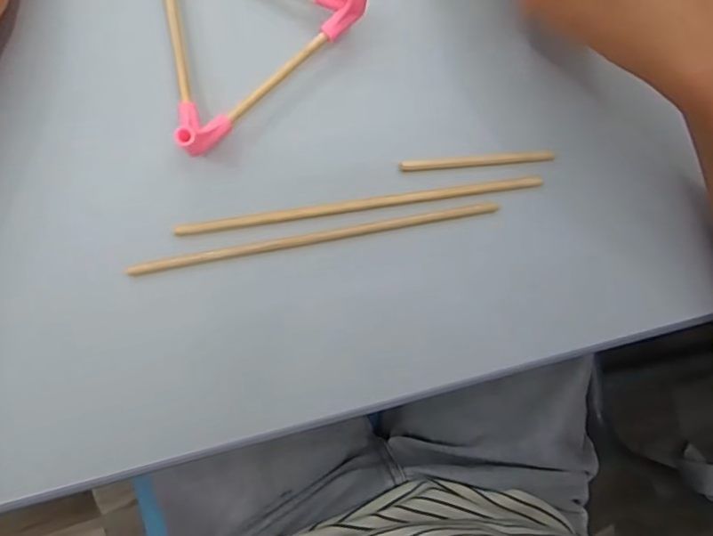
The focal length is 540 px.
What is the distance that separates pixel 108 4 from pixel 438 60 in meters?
0.17

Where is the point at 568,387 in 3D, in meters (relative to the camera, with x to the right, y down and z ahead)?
(0.177, 0.100, 0.447)

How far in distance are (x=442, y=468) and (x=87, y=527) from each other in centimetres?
71.3

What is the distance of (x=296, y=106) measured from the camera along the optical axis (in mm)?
267

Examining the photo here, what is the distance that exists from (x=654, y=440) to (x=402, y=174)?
1016 mm

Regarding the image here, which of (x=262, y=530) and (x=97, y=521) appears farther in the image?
(x=97, y=521)

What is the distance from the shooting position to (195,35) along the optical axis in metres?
0.26

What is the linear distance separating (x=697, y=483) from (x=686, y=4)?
67.2 centimetres

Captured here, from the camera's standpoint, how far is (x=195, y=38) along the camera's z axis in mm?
263

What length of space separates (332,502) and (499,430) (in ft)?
0.49

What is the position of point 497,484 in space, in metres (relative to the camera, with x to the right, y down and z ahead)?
(0.115, 0.176, 0.436)

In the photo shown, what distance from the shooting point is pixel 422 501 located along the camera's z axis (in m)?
0.40

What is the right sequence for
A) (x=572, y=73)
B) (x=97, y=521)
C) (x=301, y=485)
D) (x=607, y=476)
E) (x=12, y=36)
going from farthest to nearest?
(x=607, y=476), (x=97, y=521), (x=301, y=485), (x=572, y=73), (x=12, y=36)

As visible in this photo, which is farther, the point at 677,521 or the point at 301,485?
the point at 677,521

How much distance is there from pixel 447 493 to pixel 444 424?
0.08 m

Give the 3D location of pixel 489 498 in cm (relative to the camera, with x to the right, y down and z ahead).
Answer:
(10.7, 18.4, 43.0)

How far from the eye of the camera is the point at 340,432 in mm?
490

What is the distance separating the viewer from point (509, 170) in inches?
11.45

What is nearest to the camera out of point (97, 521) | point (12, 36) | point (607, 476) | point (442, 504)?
point (12, 36)

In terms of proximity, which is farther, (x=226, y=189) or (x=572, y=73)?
(x=572, y=73)

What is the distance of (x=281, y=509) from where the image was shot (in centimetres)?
43.5

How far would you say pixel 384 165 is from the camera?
0.919 ft

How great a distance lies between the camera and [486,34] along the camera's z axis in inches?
11.22
